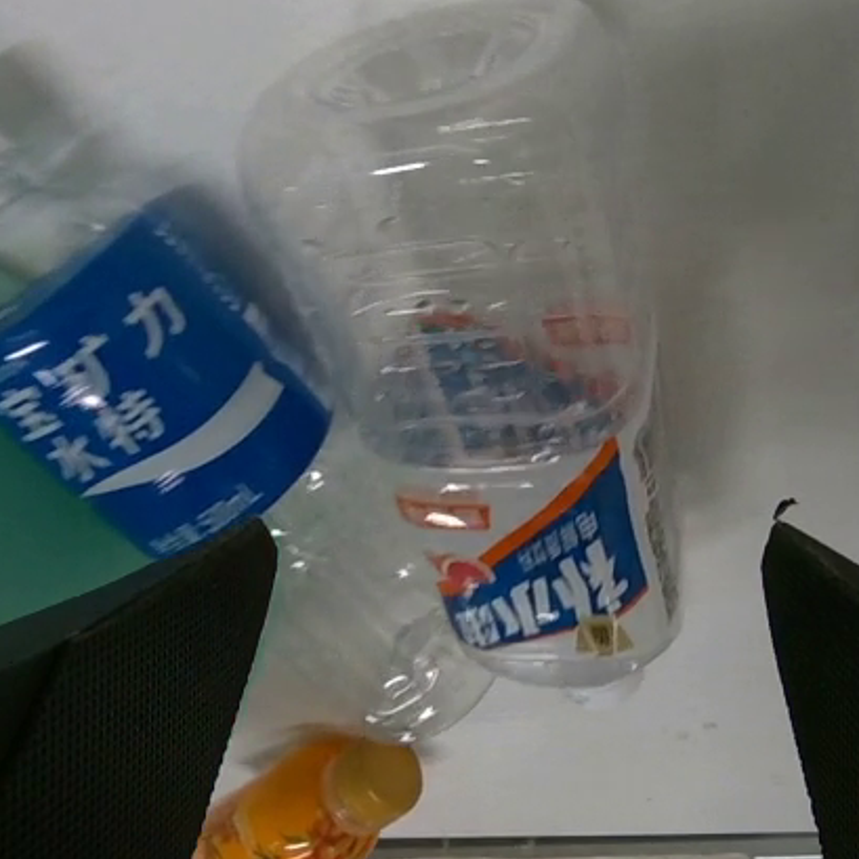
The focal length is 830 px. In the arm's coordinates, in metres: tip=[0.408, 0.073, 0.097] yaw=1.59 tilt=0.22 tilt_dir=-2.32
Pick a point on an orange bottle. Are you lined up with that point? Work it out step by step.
Orange bottle: at (305, 822)
Spot straight below the gripper: (534, 463)
Error right in the picture ≈ -0.113 m
Error up in the picture ≈ -0.265 m
Picture right, in the arm's axes = (cos(yaw), sin(yaw)) = (cos(1.59), sin(1.59)) = (-0.019, 1.000)
Picture up, in the arm's axes = (-sin(yaw), cos(yaw)) = (-1.000, -0.019)
Move = error right * picture right + error up * picture up = -0.113 * (-0.019, 1.000) + (-0.265) * (-1.000, -0.019) = (0.267, -0.108) m
Target = tip + move = (0.408, 0.073) + (0.267, -0.108) = (0.675, -0.035) m
Length of the move = sqrt(0.267^2 + (-0.108)^2) = 0.288 m
Lined up (within 0.02 m)? 0.288 >= 0.02, so no
